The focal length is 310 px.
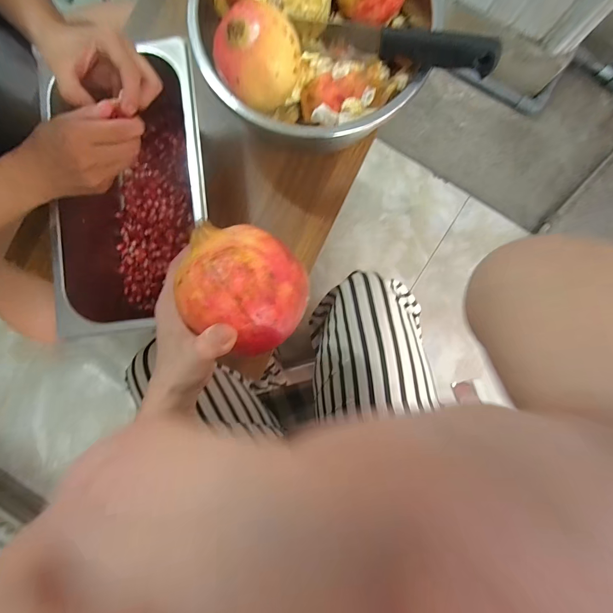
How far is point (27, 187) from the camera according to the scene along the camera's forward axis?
0.31m

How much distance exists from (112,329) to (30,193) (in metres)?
0.16

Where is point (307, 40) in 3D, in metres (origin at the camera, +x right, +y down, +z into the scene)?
(0.001, -0.311, 0.365)

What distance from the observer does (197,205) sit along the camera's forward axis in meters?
0.34

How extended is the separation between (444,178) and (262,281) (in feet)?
2.99

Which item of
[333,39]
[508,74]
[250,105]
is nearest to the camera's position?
[250,105]

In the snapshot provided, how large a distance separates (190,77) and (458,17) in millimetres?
865

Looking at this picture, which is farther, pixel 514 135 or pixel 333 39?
pixel 514 135

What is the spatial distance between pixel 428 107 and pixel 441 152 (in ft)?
0.45

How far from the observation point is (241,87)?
319 millimetres

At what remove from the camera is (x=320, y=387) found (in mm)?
503

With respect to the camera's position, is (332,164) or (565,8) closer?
(332,164)

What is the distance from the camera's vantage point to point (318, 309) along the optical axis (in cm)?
53.2

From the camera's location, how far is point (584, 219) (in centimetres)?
88.2

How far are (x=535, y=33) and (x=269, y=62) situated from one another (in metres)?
0.87

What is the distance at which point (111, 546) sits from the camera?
1.695ft

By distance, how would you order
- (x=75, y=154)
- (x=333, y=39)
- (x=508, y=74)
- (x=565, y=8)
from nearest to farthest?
(x=75, y=154) < (x=333, y=39) < (x=565, y=8) < (x=508, y=74)

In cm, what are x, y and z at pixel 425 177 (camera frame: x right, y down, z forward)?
(34.3, -37.0, 90.0)

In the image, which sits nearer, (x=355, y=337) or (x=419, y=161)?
(x=355, y=337)

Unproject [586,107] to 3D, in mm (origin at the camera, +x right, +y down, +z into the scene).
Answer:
(846, -600, 944)

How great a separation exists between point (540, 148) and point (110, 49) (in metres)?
1.15

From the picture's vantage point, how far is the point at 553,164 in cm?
91.1

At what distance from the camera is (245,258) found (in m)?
0.21
